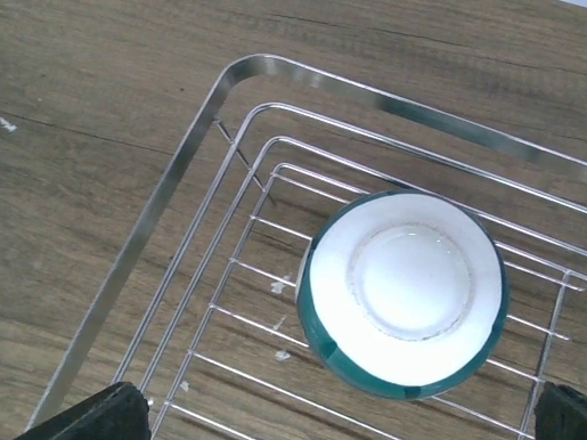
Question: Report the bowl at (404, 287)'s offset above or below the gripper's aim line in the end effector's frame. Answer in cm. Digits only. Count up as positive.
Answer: -2.9

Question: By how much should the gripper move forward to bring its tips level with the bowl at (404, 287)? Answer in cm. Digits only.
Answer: 10.5

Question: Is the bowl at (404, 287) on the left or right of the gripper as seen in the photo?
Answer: right

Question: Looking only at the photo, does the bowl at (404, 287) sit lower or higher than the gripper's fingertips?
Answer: higher

